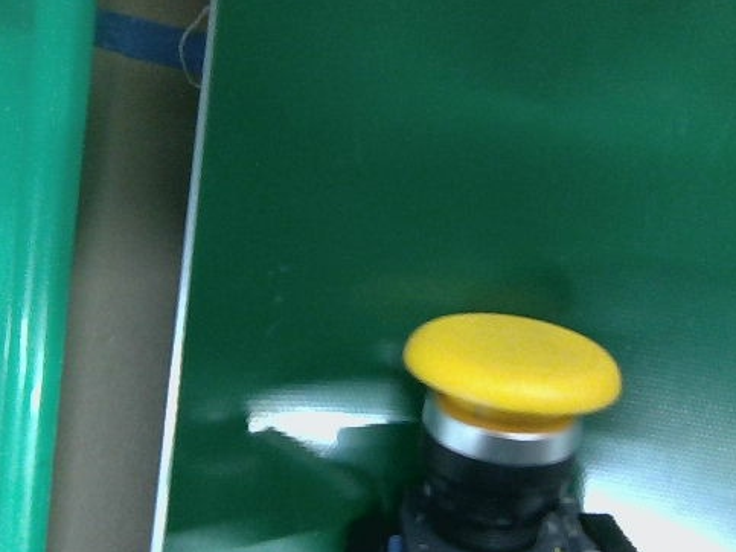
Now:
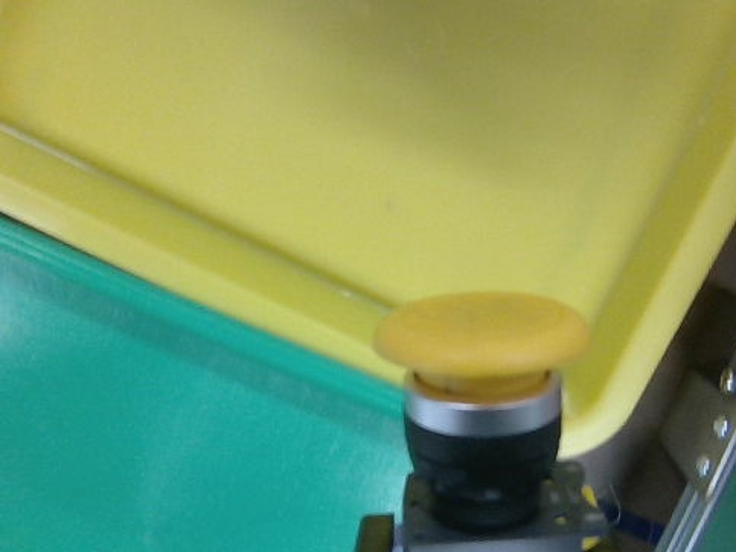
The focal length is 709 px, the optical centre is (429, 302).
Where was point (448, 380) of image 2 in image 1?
moved
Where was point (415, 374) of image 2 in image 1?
moved
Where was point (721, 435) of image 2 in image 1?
out of view
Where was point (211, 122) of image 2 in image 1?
out of view
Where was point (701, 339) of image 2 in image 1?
out of view
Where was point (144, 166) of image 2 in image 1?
out of view
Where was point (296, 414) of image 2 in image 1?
out of view
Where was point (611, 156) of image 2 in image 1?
out of view
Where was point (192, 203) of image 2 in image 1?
out of view
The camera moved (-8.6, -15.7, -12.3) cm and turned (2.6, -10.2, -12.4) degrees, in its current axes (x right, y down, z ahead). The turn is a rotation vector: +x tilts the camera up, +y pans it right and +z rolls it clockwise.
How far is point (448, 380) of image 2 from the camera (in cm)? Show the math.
Match in image 1: it moved, so can't triangulate
Depth ≈ 13.1 cm
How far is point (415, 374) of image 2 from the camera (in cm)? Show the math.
Match in image 1: it moved, so can't triangulate
Depth ≈ 13.6 cm
